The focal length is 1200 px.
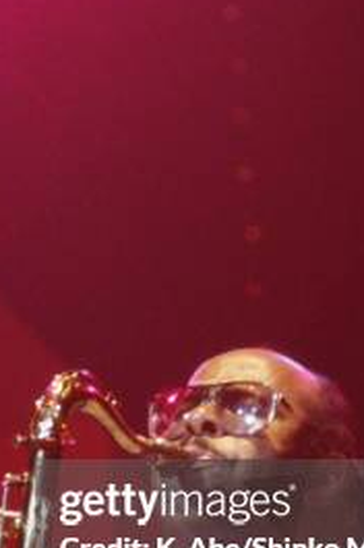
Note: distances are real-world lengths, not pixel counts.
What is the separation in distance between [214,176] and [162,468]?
1.21m

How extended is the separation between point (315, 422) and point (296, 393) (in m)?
0.09

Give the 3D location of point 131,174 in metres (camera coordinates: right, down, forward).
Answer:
(-0.17, -0.33, 4.05)

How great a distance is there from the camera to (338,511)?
313cm

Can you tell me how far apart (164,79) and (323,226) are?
2.61 ft

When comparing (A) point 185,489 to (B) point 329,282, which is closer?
(A) point 185,489

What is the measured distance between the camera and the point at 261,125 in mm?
3958

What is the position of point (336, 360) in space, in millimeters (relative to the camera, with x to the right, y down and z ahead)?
(464, 262, 3622)

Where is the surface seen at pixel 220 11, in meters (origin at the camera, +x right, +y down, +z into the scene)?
(0.13, -0.89, 4.10)

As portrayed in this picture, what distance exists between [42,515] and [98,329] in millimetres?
1007

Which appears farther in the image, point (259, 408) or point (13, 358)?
point (13, 358)

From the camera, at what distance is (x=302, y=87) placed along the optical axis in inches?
155

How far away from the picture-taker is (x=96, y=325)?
3912 millimetres

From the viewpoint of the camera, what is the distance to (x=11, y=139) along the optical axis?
4.19 metres

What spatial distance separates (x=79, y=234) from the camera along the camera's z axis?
13.2ft

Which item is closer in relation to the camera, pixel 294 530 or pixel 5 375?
pixel 294 530

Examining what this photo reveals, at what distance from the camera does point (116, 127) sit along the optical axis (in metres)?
4.11

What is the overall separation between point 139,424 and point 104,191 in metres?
0.84

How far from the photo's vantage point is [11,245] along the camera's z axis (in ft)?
13.4

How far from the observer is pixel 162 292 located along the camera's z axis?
3.89 m

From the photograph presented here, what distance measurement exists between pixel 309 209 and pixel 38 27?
123cm
